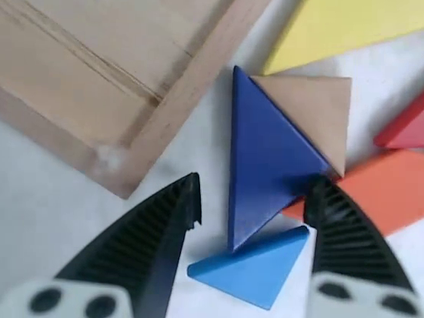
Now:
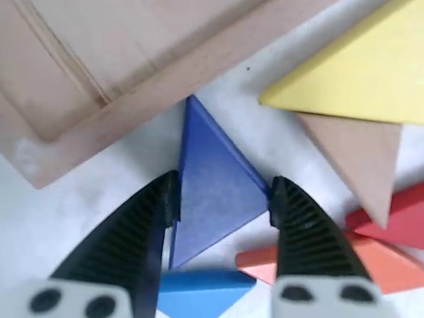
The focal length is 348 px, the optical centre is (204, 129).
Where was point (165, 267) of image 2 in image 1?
[219, 247]
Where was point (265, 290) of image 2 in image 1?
hidden
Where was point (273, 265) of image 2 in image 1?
hidden
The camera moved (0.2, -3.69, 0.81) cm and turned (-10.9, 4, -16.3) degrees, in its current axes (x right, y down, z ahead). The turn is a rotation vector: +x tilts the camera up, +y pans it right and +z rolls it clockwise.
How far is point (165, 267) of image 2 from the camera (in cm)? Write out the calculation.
Match in image 1: (219, 247)
Lens distortion: small
Corrected for the turn = (219, 247) rotated by (10.9, -4, 16.3) degrees = (172, 174)
Parallax in y = 174 - 267 = -93 px
Pixels from centre = 174 - 129 = 45 px
Depth = (focal length · move down - pixels from centre · move ahead) / parallax = (348 · (-3.69) - 45 · 0.81) / (-93) = (-1284.12 - 36.45) / (-93) = -1320.57 / (-93) = 14.2 cm
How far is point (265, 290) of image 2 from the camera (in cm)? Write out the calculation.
Match in image 1: hidden, so can't triangulate
Depth by eye ≈ 14.6 cm
